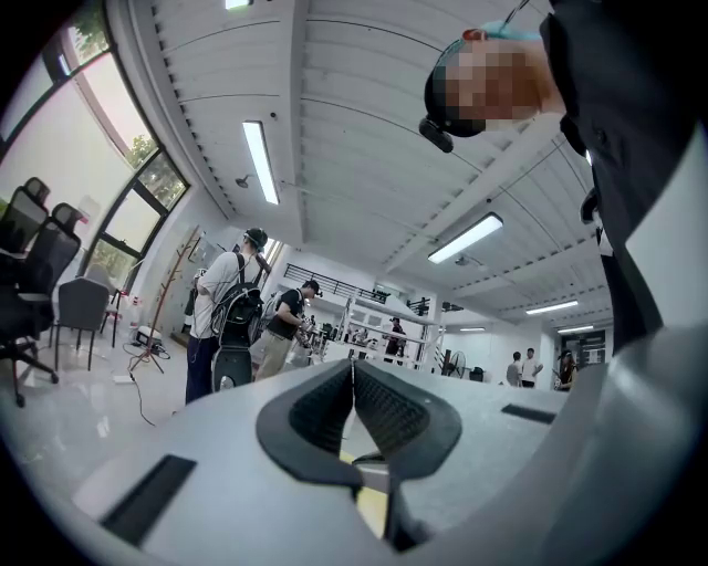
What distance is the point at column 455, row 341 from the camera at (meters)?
4.835 m

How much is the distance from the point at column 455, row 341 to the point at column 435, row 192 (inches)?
198.5 in

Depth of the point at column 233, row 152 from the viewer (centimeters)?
171.2 cm

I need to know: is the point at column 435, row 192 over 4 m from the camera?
nope

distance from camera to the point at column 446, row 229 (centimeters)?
218.6 cm

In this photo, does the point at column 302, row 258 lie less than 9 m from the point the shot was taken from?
yep

